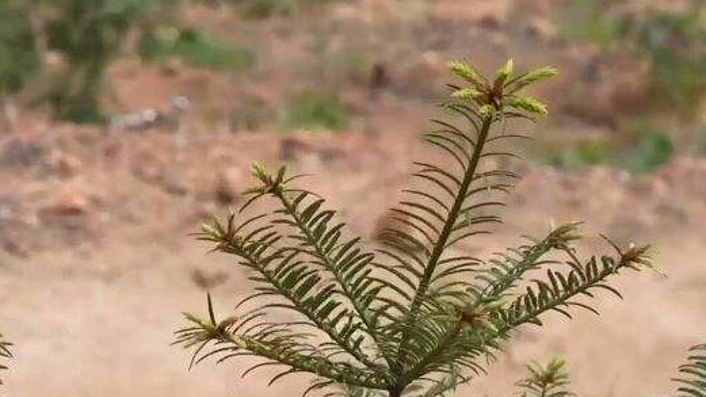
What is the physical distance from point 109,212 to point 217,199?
330 millimetres

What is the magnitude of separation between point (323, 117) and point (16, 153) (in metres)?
1.83

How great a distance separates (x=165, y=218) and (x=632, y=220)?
1434 mm

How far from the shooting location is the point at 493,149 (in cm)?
74

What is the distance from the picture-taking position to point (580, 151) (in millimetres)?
5717

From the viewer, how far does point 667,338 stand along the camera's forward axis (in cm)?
390

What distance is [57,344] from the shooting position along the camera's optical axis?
12.3ft

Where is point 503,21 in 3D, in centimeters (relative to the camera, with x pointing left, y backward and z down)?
(-80, -808, -95)

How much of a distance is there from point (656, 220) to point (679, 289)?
1.49 feet

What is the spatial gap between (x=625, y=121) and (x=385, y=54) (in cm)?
134

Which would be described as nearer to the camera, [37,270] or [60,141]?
[37,270]

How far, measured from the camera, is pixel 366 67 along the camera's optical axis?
23.6 ft

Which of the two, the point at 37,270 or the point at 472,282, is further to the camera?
the point at 37,270

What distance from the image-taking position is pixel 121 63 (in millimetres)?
7062

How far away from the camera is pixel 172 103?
254 inches

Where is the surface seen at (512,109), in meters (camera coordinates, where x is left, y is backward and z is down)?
(-0.07, -0.70, -0.04)

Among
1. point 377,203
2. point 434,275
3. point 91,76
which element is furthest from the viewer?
point 91,76

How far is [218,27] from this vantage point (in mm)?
7982

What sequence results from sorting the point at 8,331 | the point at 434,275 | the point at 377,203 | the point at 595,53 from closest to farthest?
the point at 434,275
the point at 8,331
the point at 377,203
the point at 595,53

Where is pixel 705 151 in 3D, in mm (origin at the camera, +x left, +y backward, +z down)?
(-1354, -5859, -179)

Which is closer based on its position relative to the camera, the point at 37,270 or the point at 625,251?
the point at 625,251

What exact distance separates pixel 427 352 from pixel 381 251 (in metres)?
0.08

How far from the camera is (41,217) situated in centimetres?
432
